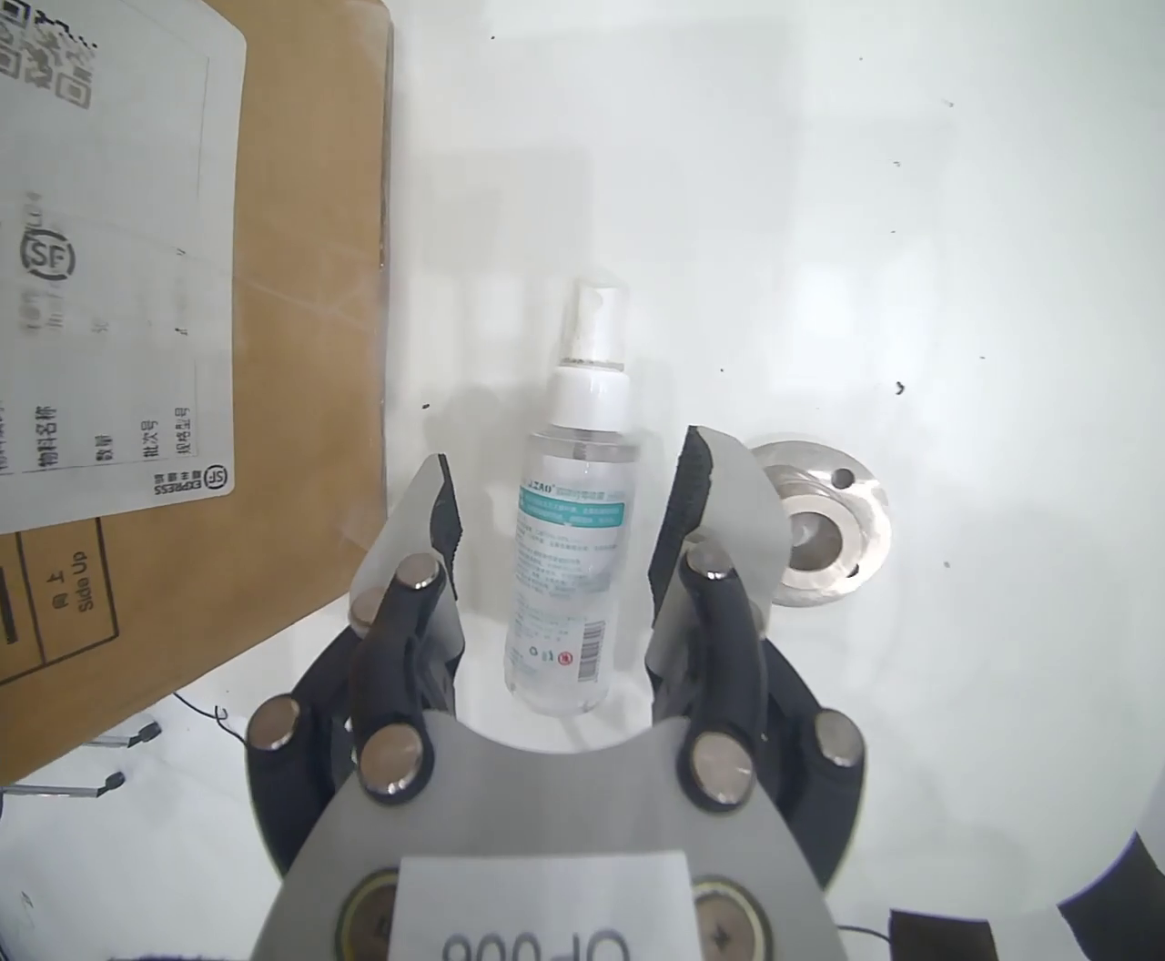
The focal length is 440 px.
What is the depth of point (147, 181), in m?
0.094
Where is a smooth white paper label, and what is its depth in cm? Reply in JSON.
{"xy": [612, 905], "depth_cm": 4.7}
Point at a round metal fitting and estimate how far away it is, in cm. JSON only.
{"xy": [835, 505], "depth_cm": 12.3}
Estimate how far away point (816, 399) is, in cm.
14.0
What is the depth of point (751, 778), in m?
0.054
